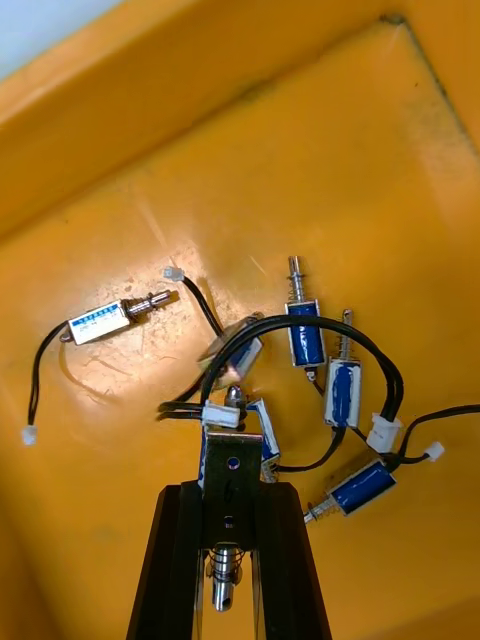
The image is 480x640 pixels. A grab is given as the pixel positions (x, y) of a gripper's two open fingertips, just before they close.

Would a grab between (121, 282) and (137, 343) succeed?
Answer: Yes

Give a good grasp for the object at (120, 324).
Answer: [[113, 281], [138, 347]]

